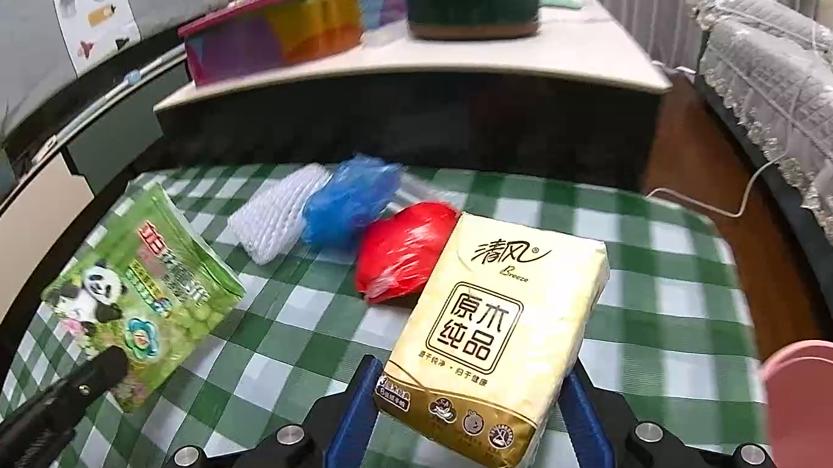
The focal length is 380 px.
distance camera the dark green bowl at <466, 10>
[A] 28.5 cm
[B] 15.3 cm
A
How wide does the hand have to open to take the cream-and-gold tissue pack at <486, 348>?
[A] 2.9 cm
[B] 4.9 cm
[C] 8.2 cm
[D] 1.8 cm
B
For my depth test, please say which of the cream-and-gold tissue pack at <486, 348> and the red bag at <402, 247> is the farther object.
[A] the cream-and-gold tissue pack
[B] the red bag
B
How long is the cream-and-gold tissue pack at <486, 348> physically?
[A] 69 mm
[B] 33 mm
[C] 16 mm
A
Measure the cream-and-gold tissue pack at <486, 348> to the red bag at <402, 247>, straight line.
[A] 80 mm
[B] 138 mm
B
